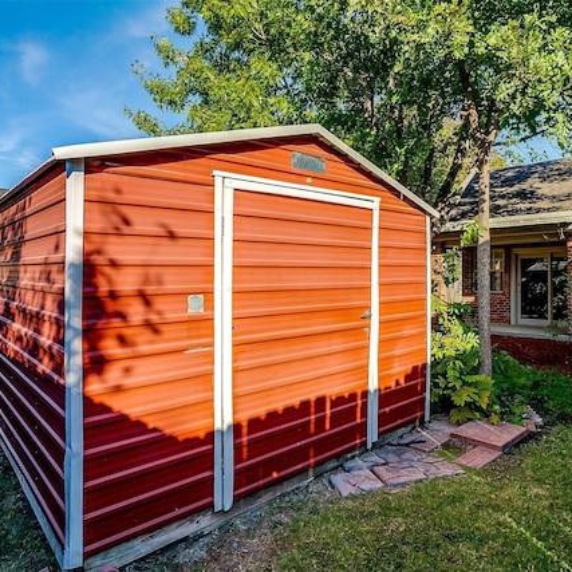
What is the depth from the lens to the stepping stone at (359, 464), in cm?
403.5
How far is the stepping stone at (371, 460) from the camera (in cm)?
416.0
